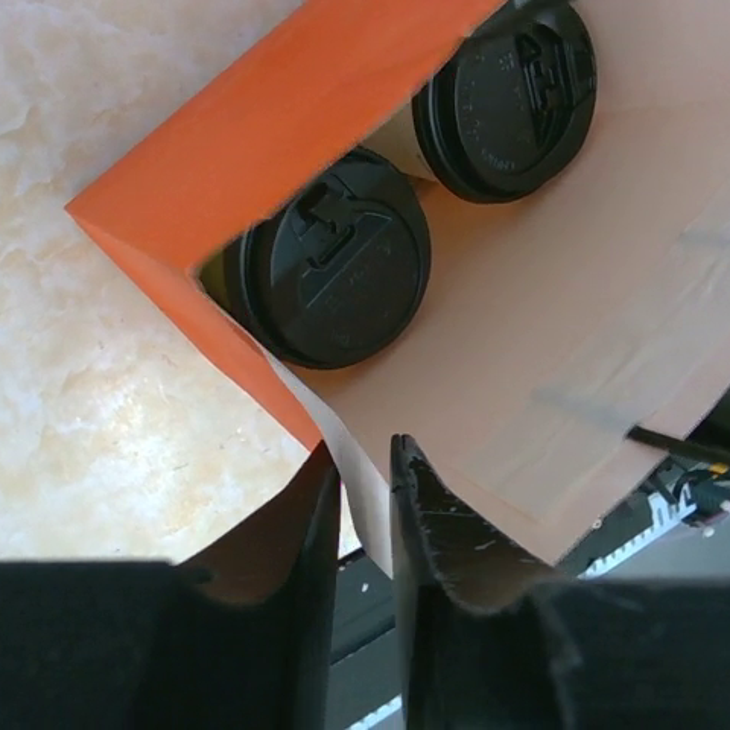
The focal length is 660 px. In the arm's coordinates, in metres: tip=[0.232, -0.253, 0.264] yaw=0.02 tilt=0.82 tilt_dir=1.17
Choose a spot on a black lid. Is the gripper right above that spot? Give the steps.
Black lid: at (329, 266)
Spot straight below the gripper: (187, 344)
Gap right in the image ~ 0.030 m
Gap up in the image ~ 0.042 m
Image right, in the arm's axes = (cos(yaw), sin(yaw)) = (cos(0.02), sin(0.02)) = (1.000, 0.020)
Image up, in the arm's axes = (-sin(yaw), cos(yaw)) = (-0.020, 1.000)
Move = gap right * image right + gap up * image up = 0.030 * (1.000, 0.020) + 0.042 * (-0.020, 1.000) = (0.029, 0.043) m
Target = tip + move = (0.232, -0.253) + (0.029, 0.043) = (0.261, -0.210) m
Distance to move = sqrt(0.029**2 + 0.043**2) = 0.052 m
Lined up (within 0.02 m)? 0.052 >= 0.02, so no
